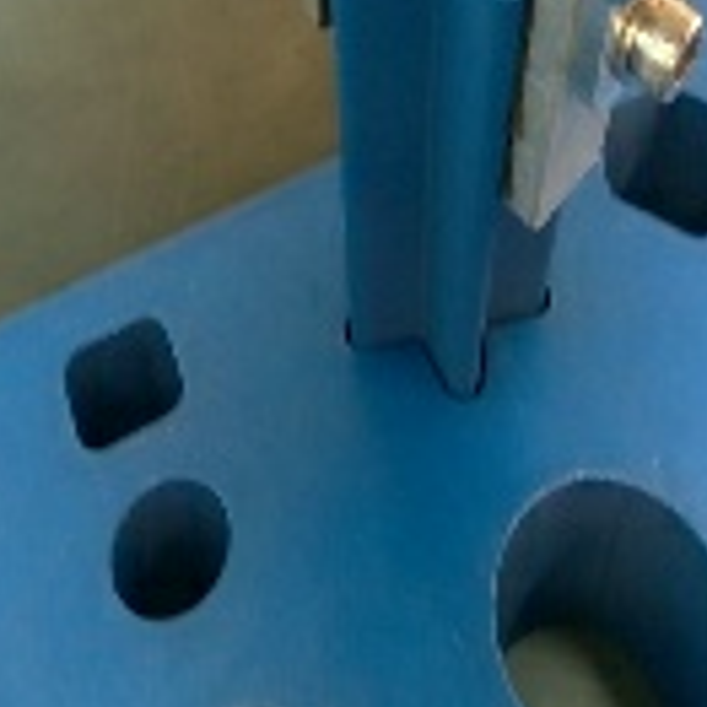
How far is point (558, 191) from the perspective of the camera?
12.7cm

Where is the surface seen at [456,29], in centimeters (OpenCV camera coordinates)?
(1.4, -3.4, 11.6)

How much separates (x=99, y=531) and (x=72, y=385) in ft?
0.104

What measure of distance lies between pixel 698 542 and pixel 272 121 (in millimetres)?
172

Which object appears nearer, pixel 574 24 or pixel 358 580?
pixel 574 24

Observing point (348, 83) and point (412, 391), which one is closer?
point (348, 83)

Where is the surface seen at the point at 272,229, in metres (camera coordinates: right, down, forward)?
(-0.019, -0.023, 0.204)

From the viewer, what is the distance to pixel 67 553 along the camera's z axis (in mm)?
167

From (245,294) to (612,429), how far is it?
8.4cm

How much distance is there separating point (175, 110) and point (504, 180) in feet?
0.544

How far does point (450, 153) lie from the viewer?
132 millimetres

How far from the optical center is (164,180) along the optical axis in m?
0.268

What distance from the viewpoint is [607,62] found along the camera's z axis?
10.7cm

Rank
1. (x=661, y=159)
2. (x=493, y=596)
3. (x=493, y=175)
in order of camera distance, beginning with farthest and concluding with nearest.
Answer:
1. (x=661, y=159)
2. (x=493, y=596)
3. (x=493, y=175)

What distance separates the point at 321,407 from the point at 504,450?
0.038 meters

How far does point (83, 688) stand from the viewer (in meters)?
0.154

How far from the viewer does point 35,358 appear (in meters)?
0.190

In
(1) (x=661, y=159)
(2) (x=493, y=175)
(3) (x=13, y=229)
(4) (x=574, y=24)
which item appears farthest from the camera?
(3) (x=13, y=229)

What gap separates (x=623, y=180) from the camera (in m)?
0.235

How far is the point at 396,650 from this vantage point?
0.505 feet

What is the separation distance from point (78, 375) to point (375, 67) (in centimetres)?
9.8

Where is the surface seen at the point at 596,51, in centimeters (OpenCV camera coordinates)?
(3.1, -2.9, 10.5)
